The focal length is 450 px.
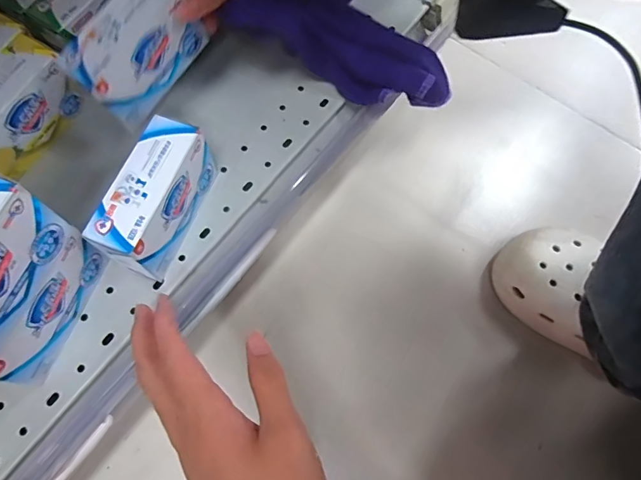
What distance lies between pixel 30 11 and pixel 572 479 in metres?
0.617

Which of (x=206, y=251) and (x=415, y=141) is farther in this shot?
(x=415, y=141)

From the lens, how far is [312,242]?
1.616 feet

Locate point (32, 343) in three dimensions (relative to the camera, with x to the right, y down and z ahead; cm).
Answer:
(-17.7, 6.3, 26.8)

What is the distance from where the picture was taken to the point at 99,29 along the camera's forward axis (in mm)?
291

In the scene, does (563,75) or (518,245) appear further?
(563,75)

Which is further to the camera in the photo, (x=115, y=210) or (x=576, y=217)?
(x=576, y=217)

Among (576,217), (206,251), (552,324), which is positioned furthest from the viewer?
(576,217)

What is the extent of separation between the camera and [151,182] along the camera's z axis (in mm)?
285

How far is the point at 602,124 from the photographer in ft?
1.917

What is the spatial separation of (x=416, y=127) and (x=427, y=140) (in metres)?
0.021

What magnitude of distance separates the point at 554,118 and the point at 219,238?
0.474 metres

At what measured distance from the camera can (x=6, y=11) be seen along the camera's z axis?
33.1 cm

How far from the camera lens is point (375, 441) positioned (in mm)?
440

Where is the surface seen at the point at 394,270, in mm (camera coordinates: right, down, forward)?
(80, 33, 492)

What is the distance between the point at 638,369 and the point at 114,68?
1.465ft

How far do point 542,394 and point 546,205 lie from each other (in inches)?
8.47

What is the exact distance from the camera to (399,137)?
54.2 centimetres

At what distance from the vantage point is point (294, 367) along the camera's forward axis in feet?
1.501

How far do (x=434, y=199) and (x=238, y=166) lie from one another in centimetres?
26.3

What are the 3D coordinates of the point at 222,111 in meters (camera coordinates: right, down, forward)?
(-0.082, -0.108, 0.373)

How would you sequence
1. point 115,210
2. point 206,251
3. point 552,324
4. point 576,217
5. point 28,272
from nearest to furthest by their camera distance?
1. point 28,272
2. point 115,210
3. point 206,251
4. point 552,324
5. point 576,217

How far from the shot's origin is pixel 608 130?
0.583 meters
